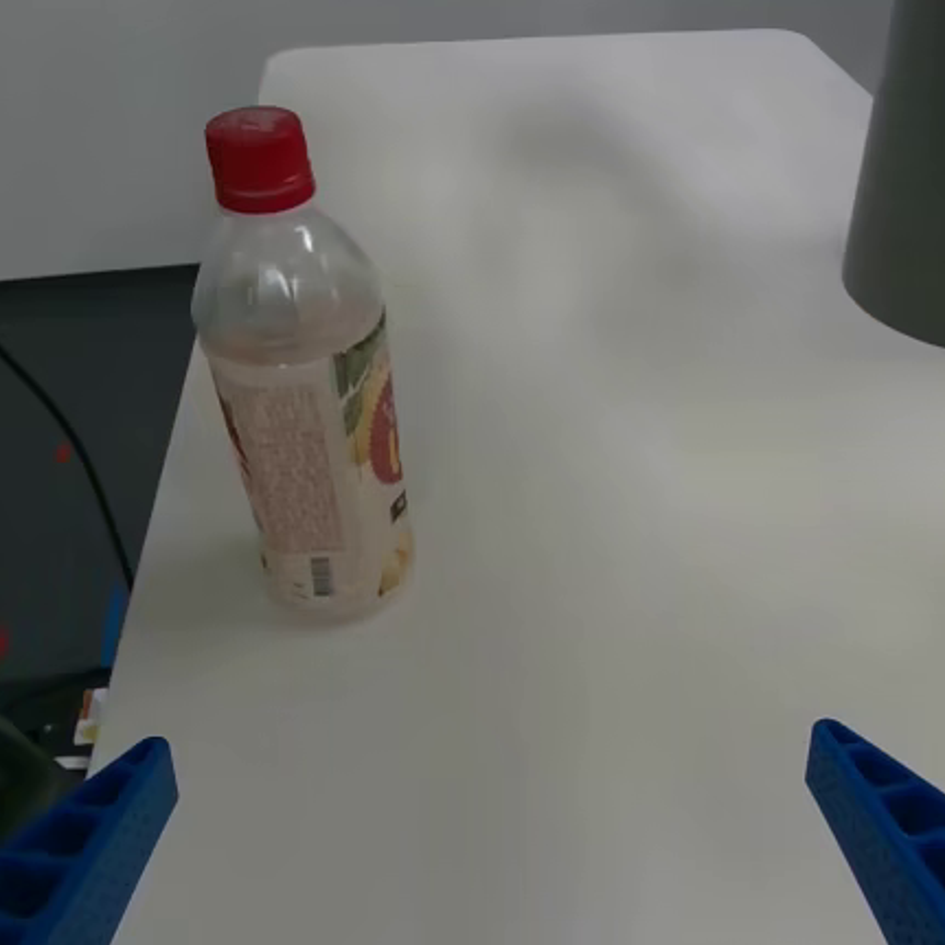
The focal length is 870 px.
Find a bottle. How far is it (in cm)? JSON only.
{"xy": [294, 334], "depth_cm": 28.6}
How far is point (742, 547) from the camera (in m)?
0.423
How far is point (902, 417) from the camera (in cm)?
49.3
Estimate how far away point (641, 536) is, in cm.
42.7
